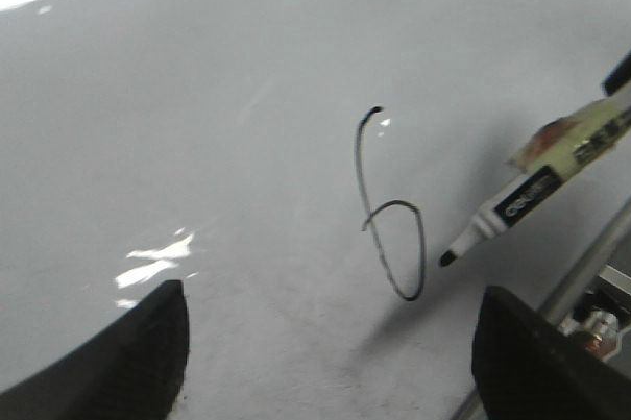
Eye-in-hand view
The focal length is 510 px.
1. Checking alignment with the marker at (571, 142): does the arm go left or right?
I'm going with right.
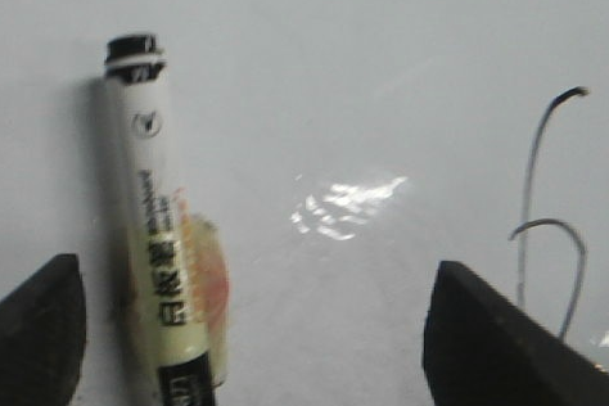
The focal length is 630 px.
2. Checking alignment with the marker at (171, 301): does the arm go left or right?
I'm going with left.
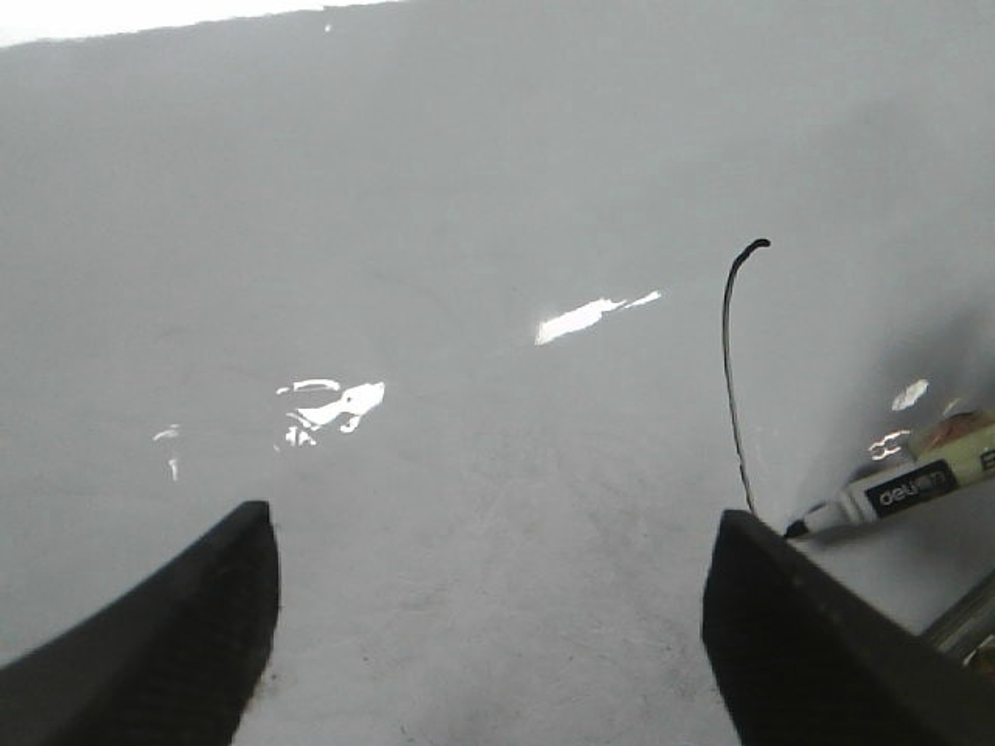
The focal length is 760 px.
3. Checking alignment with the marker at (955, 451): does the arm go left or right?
I'm going with right.
